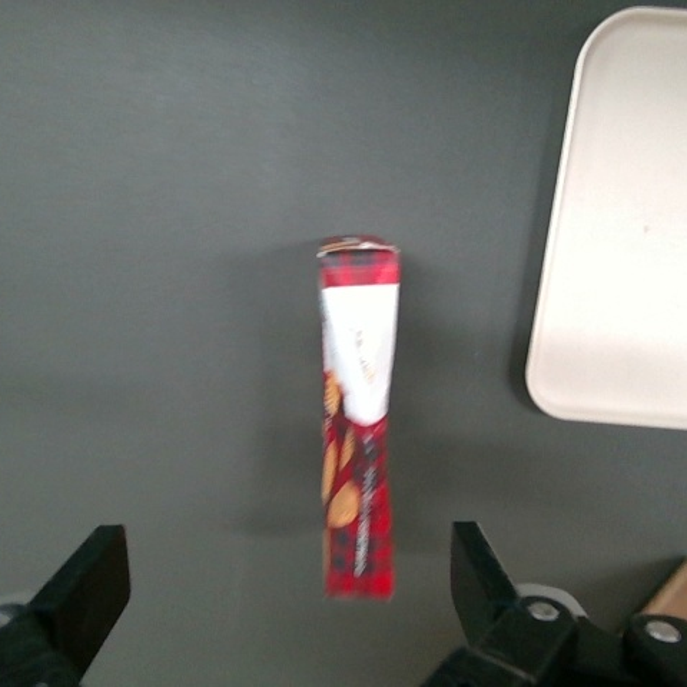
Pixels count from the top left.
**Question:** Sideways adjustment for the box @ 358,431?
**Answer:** 31mm right

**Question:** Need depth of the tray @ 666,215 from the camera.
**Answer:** 374mm

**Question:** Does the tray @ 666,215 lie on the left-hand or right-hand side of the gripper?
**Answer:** Right

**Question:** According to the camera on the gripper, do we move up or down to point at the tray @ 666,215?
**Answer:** Up

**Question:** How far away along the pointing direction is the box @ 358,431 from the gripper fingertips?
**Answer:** 146mm

